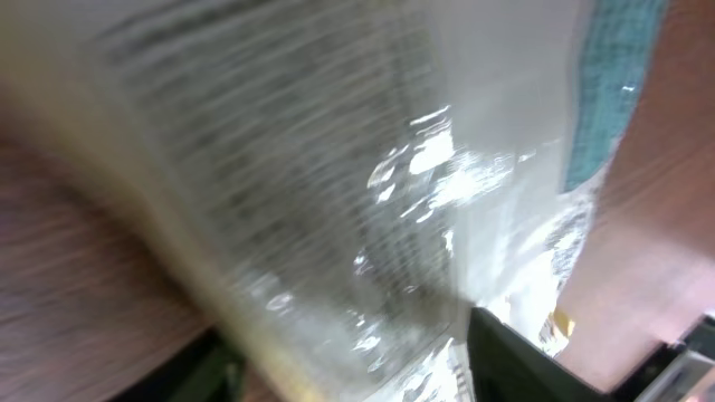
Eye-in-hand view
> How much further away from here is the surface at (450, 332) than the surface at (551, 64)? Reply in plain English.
About 34 millimetres.
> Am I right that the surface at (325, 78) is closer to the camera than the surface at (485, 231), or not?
Yes
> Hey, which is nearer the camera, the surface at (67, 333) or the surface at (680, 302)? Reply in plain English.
The surface at (67, 333) is the nearer one.
